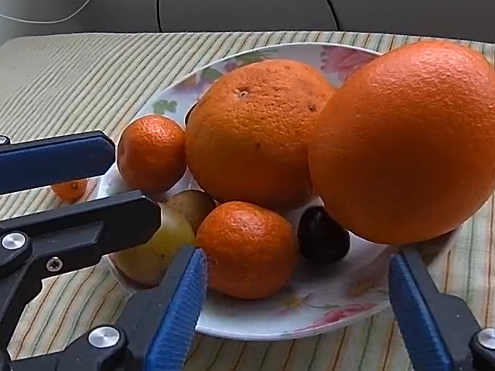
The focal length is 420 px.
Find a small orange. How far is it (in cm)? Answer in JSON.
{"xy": [250, 247], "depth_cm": 14.0}
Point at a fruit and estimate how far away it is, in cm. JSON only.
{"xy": [409, 148], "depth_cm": 11.9}
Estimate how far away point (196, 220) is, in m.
0.172
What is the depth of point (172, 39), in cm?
35.8
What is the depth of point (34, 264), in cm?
9.5
